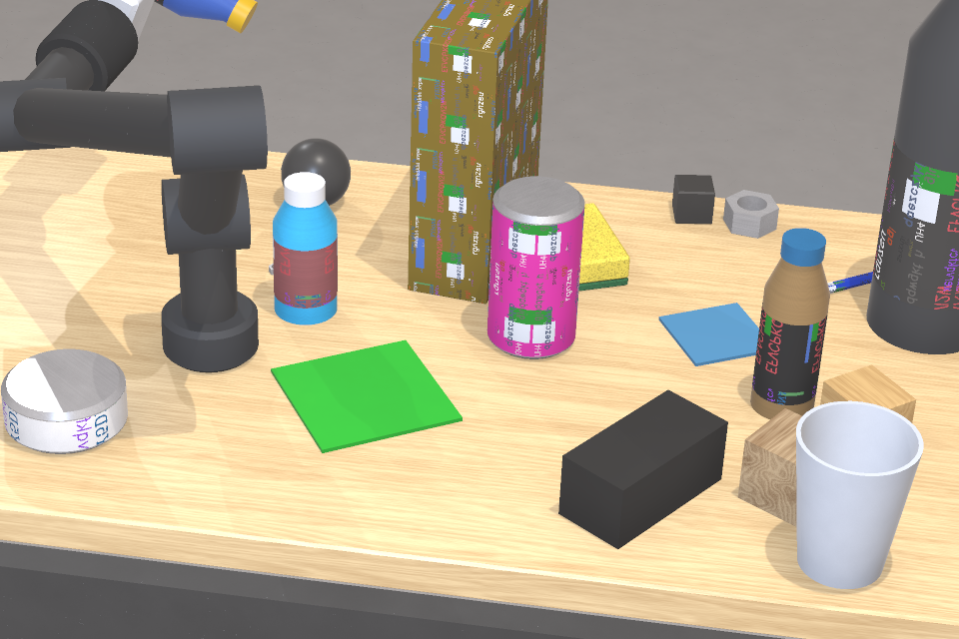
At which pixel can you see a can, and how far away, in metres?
(534,267), 1.575 metres

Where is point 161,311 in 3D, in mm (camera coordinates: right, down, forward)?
(-240, -6, 1661)

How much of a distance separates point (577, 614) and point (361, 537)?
11.17 inches

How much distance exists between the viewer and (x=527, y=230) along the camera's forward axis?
5.116ft

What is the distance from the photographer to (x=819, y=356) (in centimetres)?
155.1

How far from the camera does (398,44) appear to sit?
3966mm

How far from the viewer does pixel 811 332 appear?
1.53m

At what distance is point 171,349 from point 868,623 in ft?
1.76

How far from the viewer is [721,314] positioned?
167.9 centimetres

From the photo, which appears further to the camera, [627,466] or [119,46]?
[119,46]

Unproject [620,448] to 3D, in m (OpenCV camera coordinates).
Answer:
(0.093, 0.085, 1.453)

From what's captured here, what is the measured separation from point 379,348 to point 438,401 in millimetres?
79

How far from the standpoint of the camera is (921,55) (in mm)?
1540

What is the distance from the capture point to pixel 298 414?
1554 mm

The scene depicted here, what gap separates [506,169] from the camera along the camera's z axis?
1.67 metres

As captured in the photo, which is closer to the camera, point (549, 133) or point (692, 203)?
point (692, 203)

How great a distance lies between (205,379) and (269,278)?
0.473 feet

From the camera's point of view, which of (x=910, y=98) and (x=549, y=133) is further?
(x=549, y=133)

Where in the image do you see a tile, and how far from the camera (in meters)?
(365, 395), 1.572 meters
